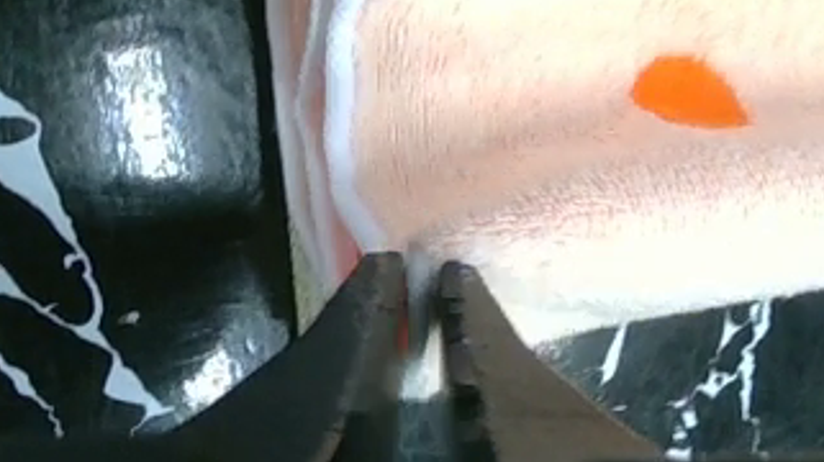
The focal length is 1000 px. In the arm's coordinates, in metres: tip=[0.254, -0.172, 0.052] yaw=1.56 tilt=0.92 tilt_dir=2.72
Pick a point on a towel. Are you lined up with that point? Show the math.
Towel: pixel (660, 24)
Where the gripper would land if lowered straight down: (408, 289)
Error right in the image ≈ 0.061 m
Error up in the image ≈ 0.045 m
Image right, in the arm's axes = (cos(yaw), sin(yaw)) = (cos(1.56), sin(1.56)) = (0.011, 1.000)
Image up, in the arm's axes = (-sin(yaw), cos(yaw)) = (-1.000, 0.011)
Move = error right * image right + error up * image up = 0.061 * (0.011, 1.000) + 0.045 * (-1.000, 0.011) = (-0.044, 0.061) m
Goal = tip + move = (0.254, -0.172) + (-0.044, 0.061) = (0.210, -0.111) m
Distance to move = sqrt((-0.044)^2 + 0.061^2) = 0.075 m
Lined up (within 0.02 m)? 0.075 >= 0.02, so no
